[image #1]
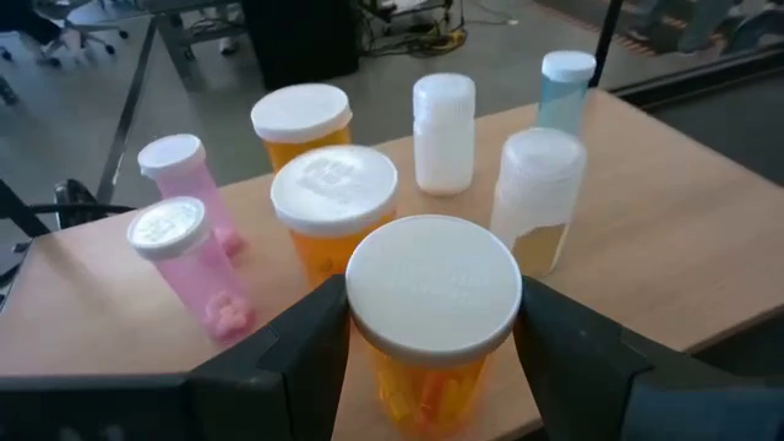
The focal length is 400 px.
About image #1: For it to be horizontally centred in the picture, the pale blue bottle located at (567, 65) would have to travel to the left.
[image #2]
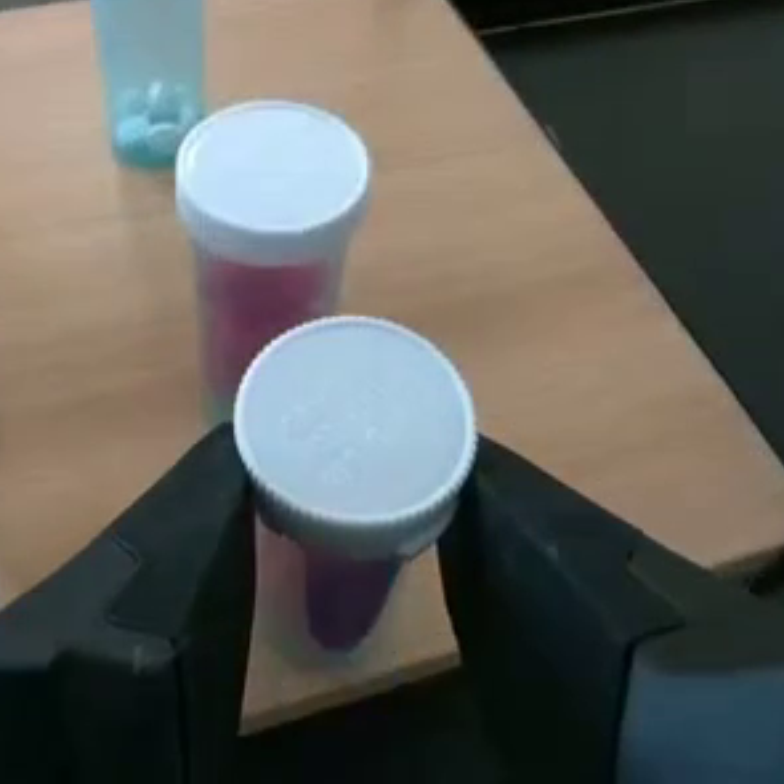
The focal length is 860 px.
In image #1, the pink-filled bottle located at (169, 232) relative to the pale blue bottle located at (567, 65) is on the left.
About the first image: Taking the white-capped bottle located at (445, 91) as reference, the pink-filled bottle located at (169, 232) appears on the left side in the photo.
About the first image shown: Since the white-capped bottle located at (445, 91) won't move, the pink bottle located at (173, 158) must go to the right in the image to meet it.
